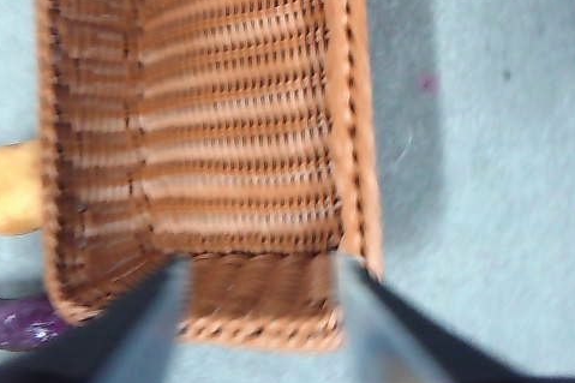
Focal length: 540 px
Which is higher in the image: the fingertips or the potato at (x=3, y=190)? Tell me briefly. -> In the image, the potato at (x=3, y=190) appears higher than the fingertips.
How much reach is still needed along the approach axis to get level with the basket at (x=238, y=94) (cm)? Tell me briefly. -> Something like 17.2 cm.
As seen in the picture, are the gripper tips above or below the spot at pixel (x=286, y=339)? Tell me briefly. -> The gripper tips appear above the spot at pixel (x=286, y=339) in the picture.
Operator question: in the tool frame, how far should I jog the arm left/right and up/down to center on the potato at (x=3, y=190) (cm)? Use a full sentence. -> Move the gripper 16.5 cm to the left and 6.5 cm down.
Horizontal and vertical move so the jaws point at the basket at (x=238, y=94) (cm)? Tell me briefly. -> Jog 1.7 cm to the left and 0.2 cm up.
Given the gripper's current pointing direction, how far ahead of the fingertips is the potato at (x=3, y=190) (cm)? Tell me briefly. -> 19.4 cm from the fingertips.
